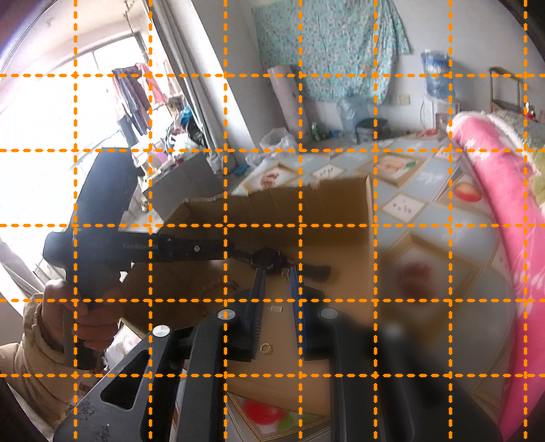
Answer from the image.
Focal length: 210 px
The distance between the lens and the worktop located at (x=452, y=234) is 219 millimeters.
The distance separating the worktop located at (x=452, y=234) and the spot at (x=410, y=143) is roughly 329 millimeters.
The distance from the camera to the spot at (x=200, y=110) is 1544 millimeters.
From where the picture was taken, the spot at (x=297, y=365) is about 193 millimeters away.
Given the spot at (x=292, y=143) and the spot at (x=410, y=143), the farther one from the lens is the spot at (x=292, y=143).
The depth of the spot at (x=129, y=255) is 128 millimeters.
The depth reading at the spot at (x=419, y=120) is 1343 millimeters.
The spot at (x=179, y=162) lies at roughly 1378 millimeters from the camera.
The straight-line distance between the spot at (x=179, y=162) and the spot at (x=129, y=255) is 1468 millimeters.
